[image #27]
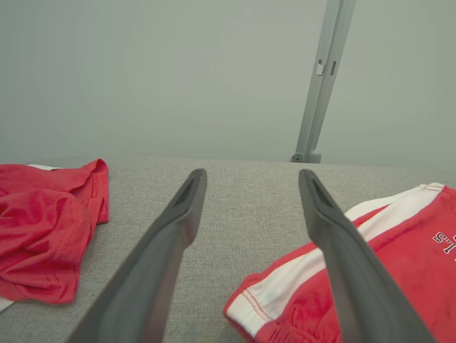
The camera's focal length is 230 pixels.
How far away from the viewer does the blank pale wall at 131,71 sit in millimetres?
About 566mm

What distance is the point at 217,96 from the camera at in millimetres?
About 594mm

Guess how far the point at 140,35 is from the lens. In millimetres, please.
About 524mm

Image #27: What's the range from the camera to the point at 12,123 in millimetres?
About 636mm

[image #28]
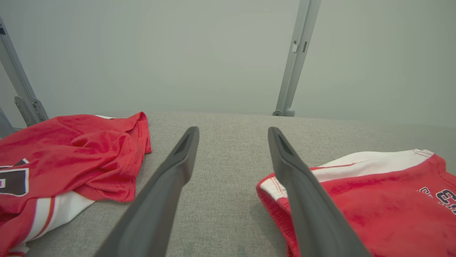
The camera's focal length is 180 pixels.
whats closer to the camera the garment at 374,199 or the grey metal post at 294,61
The garment

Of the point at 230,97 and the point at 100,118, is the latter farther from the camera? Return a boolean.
False

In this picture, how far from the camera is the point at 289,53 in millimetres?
About 602mm

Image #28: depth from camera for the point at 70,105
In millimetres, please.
About 681mm

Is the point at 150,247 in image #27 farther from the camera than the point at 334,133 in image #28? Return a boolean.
False

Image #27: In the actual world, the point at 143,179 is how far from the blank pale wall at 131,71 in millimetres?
About 378mm

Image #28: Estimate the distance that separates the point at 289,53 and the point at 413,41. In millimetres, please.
About 451mm

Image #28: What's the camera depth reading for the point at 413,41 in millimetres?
About 584mm

